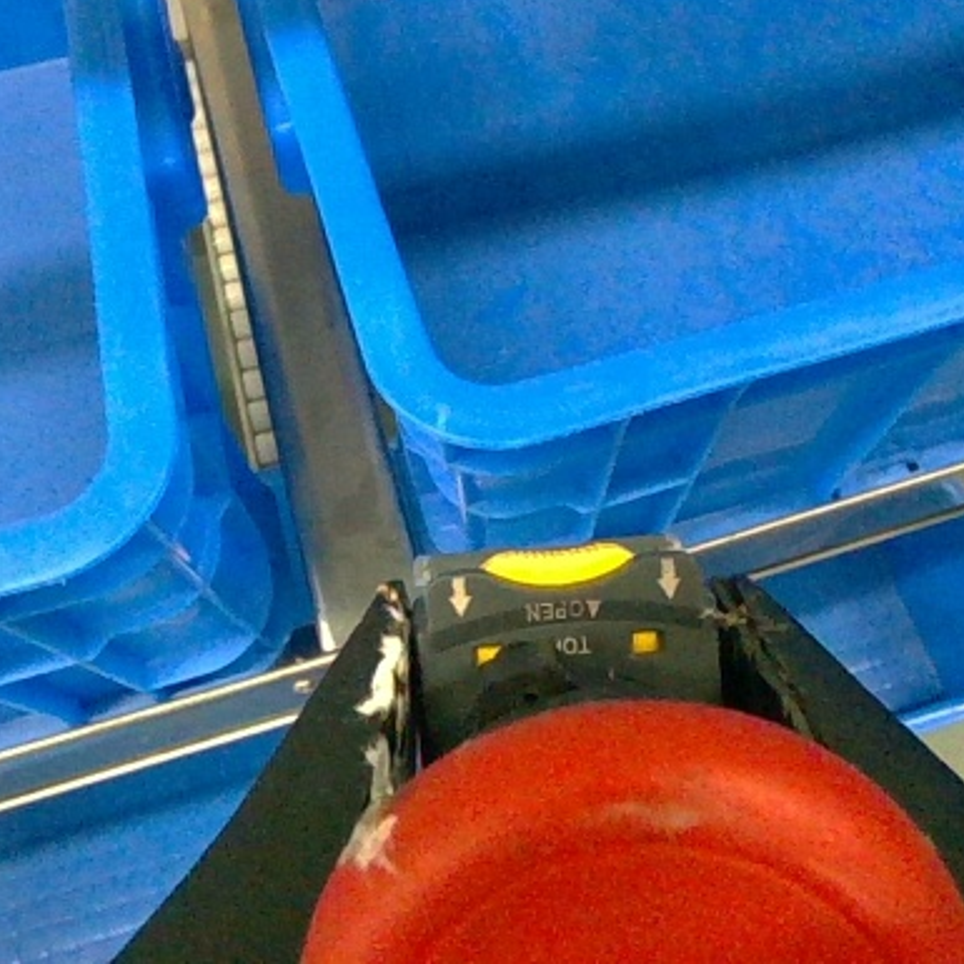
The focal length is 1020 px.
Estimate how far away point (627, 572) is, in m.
0.090
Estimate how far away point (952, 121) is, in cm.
45.5
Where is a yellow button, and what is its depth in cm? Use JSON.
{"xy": [574, 564], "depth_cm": 9.1}
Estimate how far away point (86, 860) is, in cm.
78.3
